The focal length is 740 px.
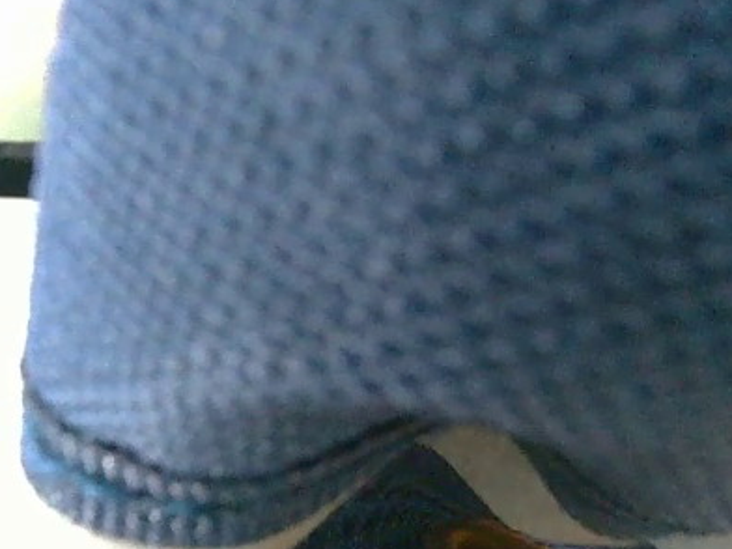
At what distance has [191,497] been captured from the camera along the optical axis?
52 mm

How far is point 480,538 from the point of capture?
0.083 metres

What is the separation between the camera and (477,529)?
0.084 meters

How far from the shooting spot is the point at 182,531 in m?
0.052

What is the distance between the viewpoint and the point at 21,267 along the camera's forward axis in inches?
28.97
